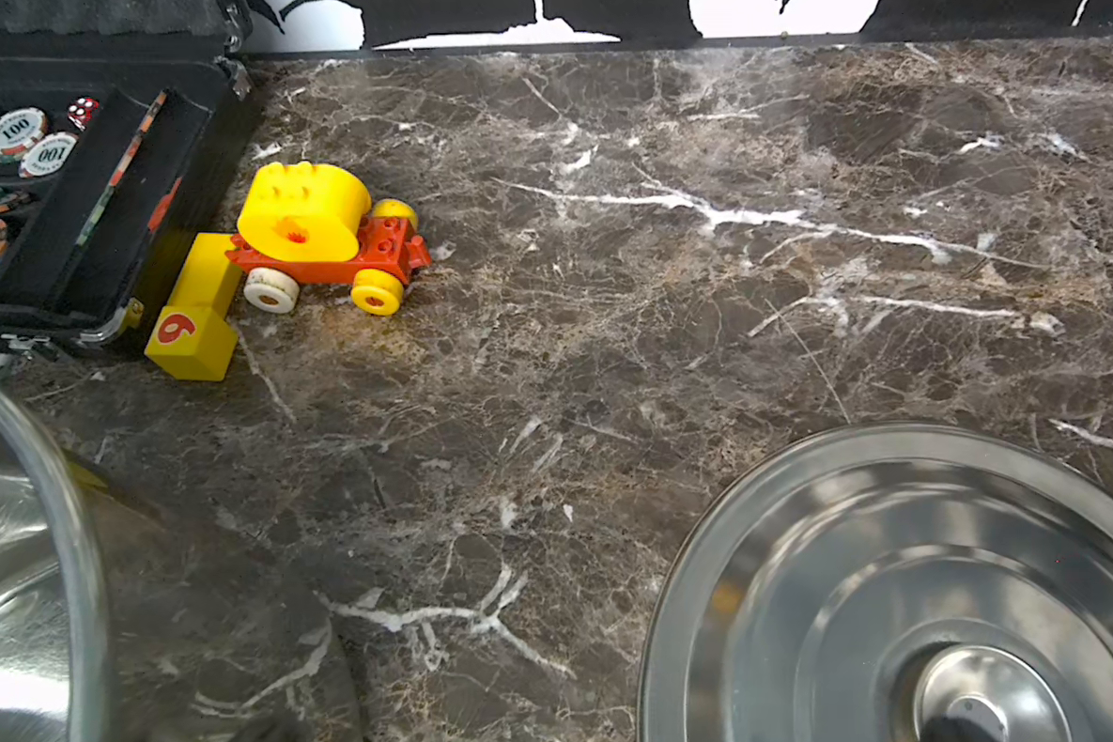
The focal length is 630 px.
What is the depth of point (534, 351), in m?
0.357
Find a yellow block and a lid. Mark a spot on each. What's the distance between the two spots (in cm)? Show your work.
Yellow block: at (306, 205), depth ≈ 32.9 cm
Lid: at (914, 576), depth ≈ 27.7 cm
Offset across the image ≈ 33.5 cm
Depth offset = 32.9 − 27.7 = 5.2 cm
Total distance = √(offset across the image² + depth offset²) = √(33.5² + 5.2²) = 33.9 cm
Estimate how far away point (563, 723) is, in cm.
27.6
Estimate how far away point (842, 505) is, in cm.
30.4
